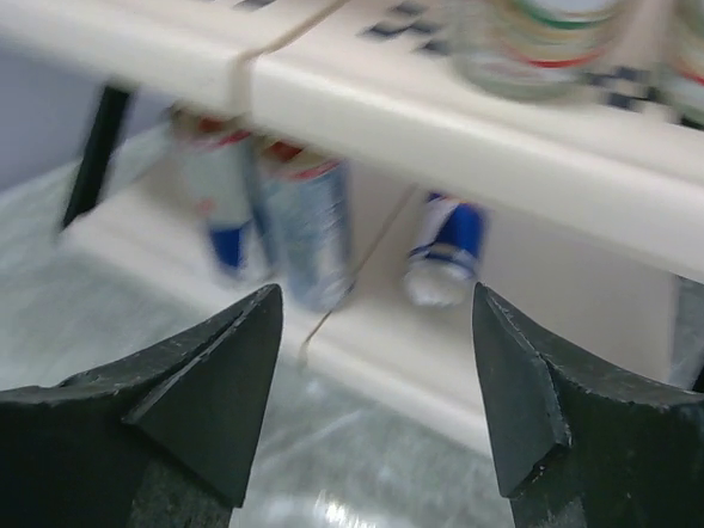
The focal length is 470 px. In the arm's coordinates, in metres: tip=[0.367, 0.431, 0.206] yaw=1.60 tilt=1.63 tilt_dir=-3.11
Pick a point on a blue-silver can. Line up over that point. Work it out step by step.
Blue-silver can: pixel (216, 152)
Going straight down, the gripper lands at: (376, 482)
Error right in the image ≈ -0.093 m
Error up in the image ≈ 0.127 m
Image right, in the arm's axes = (cos(yaw), sin(yaw)) = (cos(1.60), sin(1.60)) = (-0.029, 1.000)
Image up, in the arm's axes = (-sin(yaw), cos(yaw)) = (-1.000, -0.029)
Move = error right × image right + error up × image up = -0.093 × (-0.029, 1.000) + 0.127 × (-1.000, -0.029) = (-0.124, -0.097) m
New position = tip + move = (0.367, 0.431) + (-0.124, -0.097) = (0.243, 0.334) m
Distance to move = √((-0.124)² + (-0.097)²) = 0.157 m
Lined up before moving (within 0.02 m)? 0.157 ≥ 0.02, so no
